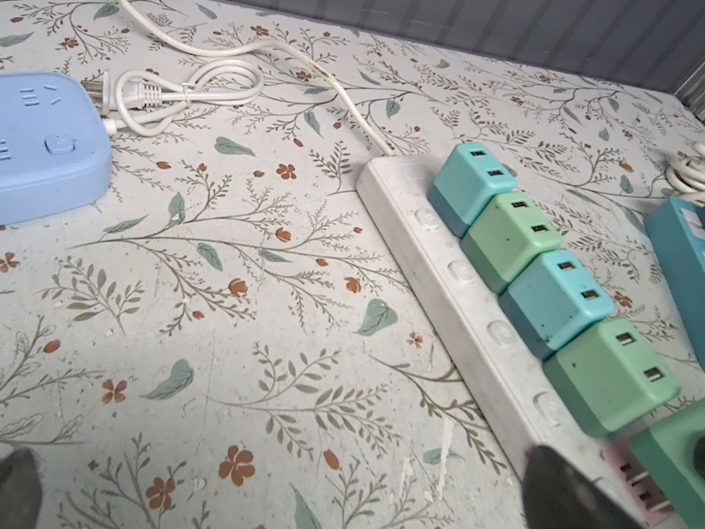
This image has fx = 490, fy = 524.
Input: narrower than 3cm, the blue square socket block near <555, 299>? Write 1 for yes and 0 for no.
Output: 0
